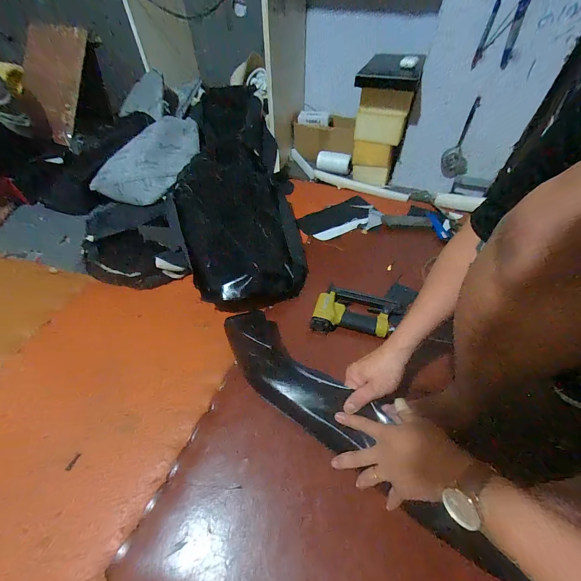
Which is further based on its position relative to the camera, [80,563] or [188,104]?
[188,104]

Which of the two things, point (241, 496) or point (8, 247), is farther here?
point (8, 247)

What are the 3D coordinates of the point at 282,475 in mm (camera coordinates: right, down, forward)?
(-13, 301, 446)

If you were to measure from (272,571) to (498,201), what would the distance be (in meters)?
1.135

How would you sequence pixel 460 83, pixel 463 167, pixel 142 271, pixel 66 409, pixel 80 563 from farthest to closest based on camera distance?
pixel 463 167 → pixel 460 83 → pixel 142 271 → pixel 66 409 → pixel 80 563

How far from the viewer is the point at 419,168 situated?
94.8cm

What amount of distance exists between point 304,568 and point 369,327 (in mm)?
412

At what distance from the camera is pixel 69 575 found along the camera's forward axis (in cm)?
38.1

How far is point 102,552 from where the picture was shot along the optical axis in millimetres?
394

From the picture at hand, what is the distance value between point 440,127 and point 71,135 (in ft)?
4.216

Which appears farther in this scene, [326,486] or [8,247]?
[8,247]

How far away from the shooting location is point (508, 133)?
33.40 inches

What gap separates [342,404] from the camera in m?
0.440

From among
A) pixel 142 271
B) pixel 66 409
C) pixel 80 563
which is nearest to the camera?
pixel 80 563

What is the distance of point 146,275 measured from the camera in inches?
27.38

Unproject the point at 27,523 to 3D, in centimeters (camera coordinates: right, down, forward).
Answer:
(-39.8, 35.2, 41.5)

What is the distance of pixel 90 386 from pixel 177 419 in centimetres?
20.3

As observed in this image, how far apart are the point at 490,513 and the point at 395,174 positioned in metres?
0.967

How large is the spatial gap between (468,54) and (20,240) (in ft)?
4.769

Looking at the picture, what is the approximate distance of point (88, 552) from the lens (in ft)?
1.291

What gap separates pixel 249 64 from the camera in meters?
1.087

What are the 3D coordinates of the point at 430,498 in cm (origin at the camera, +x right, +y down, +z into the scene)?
(16.5, 24.6, 32.4)

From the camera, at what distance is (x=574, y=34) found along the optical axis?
0.677m
